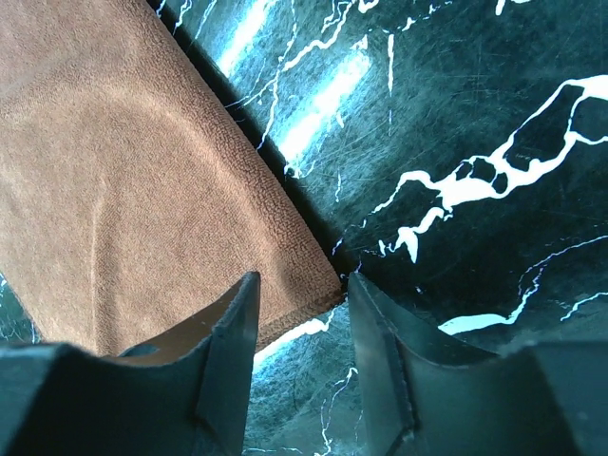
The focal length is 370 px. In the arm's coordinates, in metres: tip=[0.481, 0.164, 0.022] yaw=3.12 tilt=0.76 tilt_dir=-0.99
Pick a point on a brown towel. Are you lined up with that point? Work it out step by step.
Brown towel: at (140, 203)
Where the gripper would land, going straight down: (311, 275)
Error right in the image ≈ -0.108 m
Error up in the image ≈ 0.021 m
Image right, in the arm's axes = (cos(yaw), sin(yaw)) = (cos(3.12), sin(3.12)) = (-1.000, 0.022)
Image up, in the arm's axes = (-sin(yaw), cos(yaw)) = (-0.022, -1.000)
Move = error right × image right + error up × image up = -0.108 × (-1.000, 0.022) + 0.021 × (-0.022, -1.000) = (0.108, -0.023) m
New position = tip + move = (0.481, 0.164) + (0.108, -0.023) = (0.589, 0.141) m
Length of the move = √(0.108² + (-0.023)²) = 0.110 m
Lined up (within 0.02 m)? 0.110 ≥ 0.02, so no
